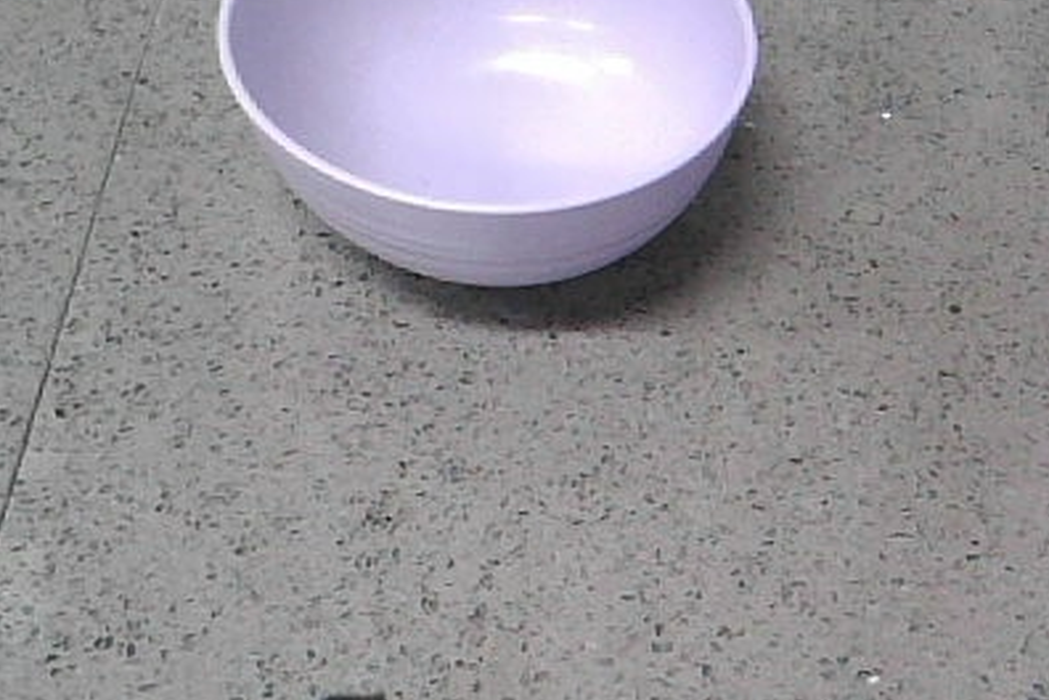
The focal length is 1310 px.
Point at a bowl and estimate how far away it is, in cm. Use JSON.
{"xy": [491, 72], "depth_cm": 38.7}
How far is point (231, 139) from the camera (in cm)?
38.5
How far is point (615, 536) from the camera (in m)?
0.320
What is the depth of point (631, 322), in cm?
35.9
